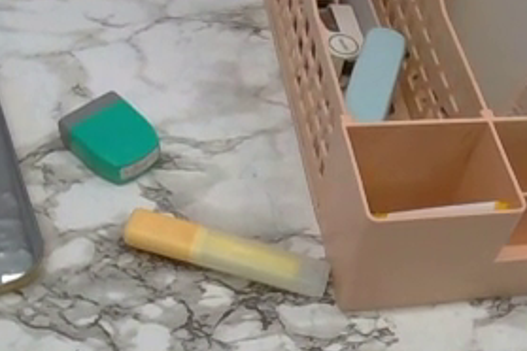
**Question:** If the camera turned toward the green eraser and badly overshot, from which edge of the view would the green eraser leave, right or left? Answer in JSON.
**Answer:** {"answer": "right"}

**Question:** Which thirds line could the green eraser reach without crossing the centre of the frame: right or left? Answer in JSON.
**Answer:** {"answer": "left"}

